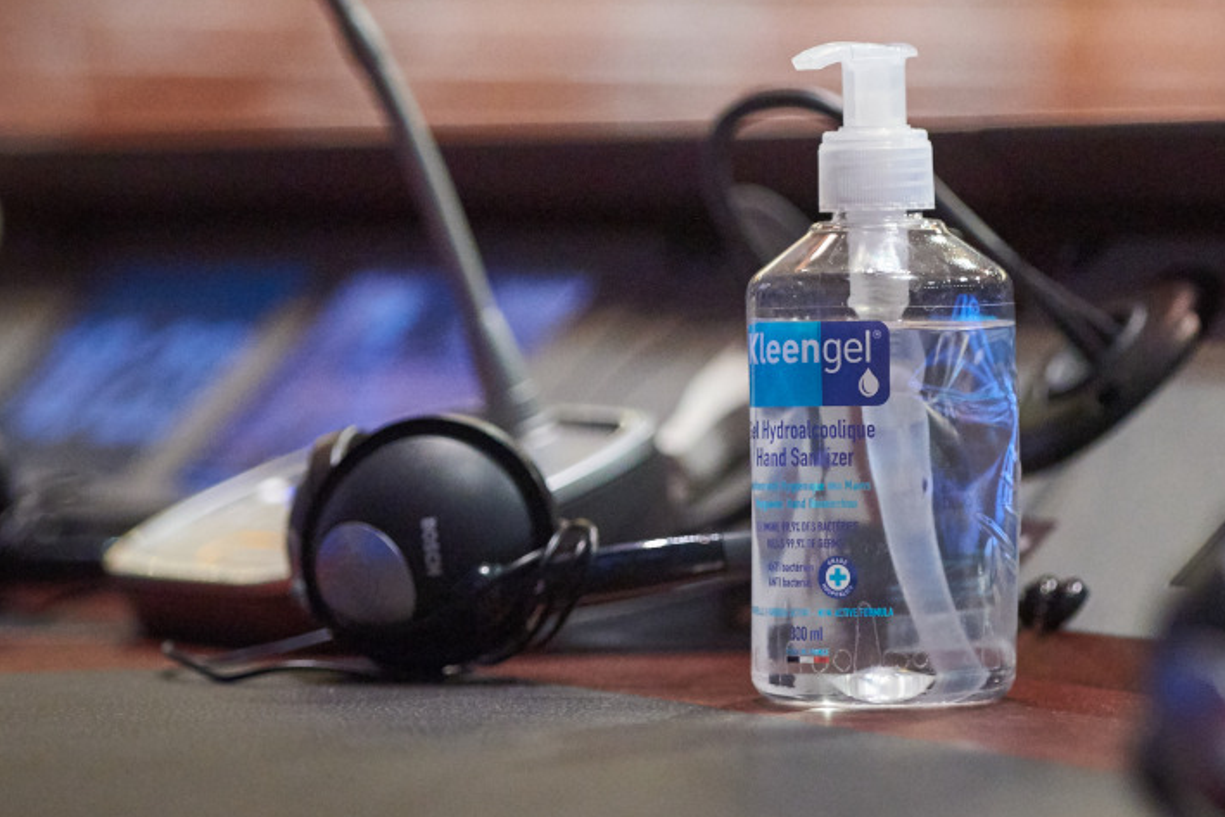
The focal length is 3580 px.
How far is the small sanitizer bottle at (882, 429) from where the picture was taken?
948 millimetres
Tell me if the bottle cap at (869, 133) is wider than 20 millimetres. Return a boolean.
True
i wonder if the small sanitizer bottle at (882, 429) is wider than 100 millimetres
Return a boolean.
False
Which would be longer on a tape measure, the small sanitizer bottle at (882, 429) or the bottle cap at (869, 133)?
The small sanitizer bottle
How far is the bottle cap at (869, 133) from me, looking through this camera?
970 millimetres
